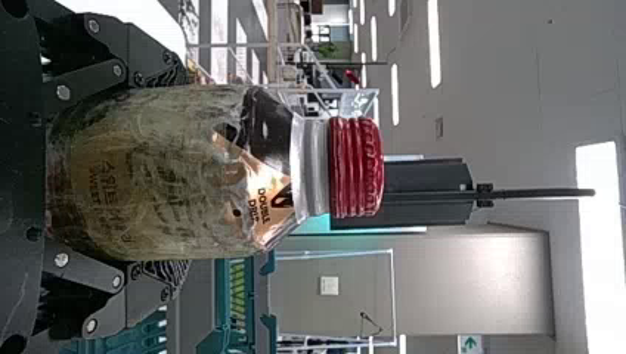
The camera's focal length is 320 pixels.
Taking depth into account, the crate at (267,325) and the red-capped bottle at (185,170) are 0.57 meters apart.
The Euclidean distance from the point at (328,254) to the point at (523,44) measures 2.32 meters.
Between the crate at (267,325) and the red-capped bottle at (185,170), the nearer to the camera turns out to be the red-capped bottle.
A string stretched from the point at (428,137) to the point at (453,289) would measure 2.78 meters.
